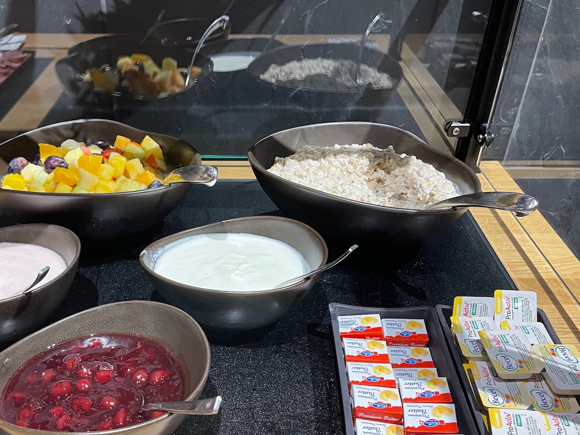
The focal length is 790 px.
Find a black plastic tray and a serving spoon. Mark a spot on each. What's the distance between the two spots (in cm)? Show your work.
Black plastic tray: at (459, 400), depth ≈ 72.2 cm
Serving spoon: at (491, 202), depth ≈ 82.8 cm
Gap in the image plane ≈ 20.4 cm
Depth gap = 82.8 − 72.2 = 10.6 cm
Distance = √(gap in the image plane² + depth gap²) = √(20.4² + 10.6²) = 23.0 cm
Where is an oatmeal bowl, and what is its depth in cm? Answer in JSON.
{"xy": [362, 180], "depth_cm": 96.5}
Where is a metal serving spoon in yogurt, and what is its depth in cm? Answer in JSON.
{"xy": [317, 270], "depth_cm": 78.7}
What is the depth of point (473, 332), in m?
0.779
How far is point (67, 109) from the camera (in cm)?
114.6
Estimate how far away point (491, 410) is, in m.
0.700
